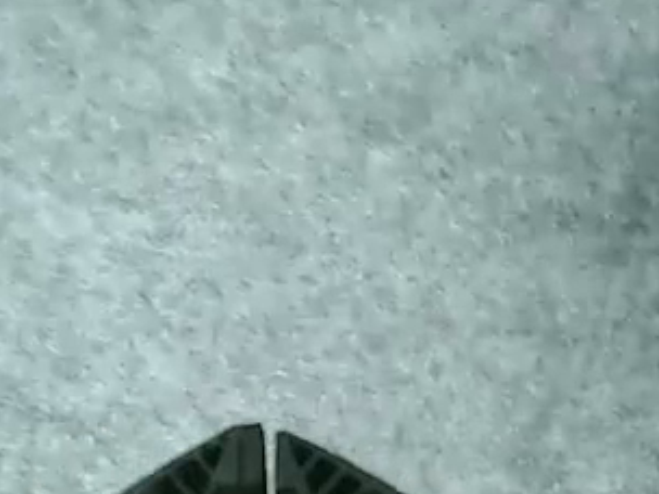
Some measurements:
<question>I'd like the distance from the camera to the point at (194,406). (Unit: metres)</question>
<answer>approx. 0.252 m</answer>
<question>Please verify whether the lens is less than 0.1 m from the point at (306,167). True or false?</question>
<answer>false</answer>
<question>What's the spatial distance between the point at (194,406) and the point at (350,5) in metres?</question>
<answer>approx. 0.108 m</answer>
